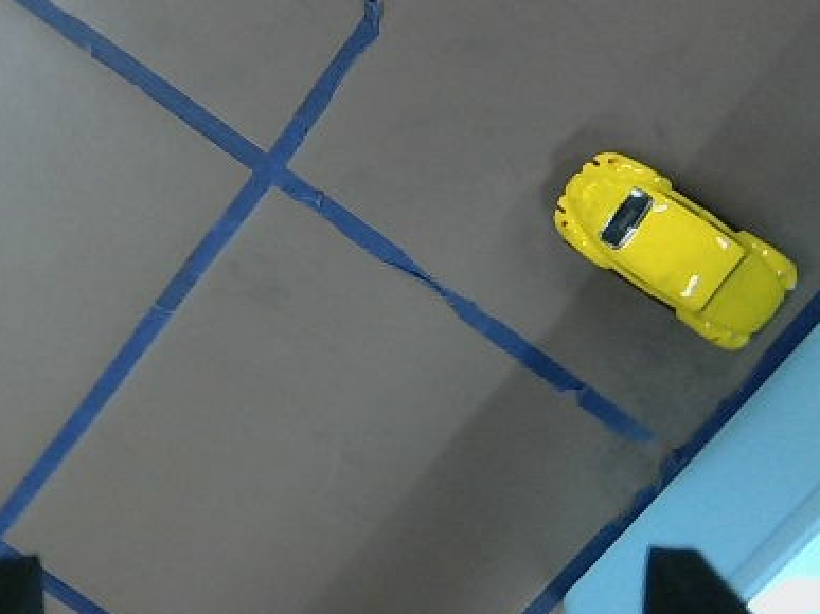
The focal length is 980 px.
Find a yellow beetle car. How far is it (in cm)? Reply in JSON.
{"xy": [621, 214], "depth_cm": 41.1}
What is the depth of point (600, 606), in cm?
44.4
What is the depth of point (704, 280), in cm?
40.9
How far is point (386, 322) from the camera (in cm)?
45.9
